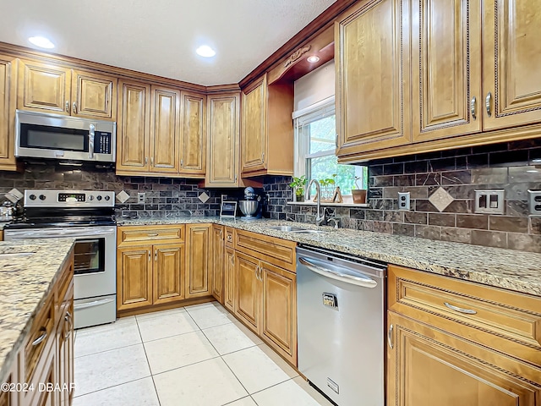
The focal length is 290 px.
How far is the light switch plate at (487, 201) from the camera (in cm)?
139.5
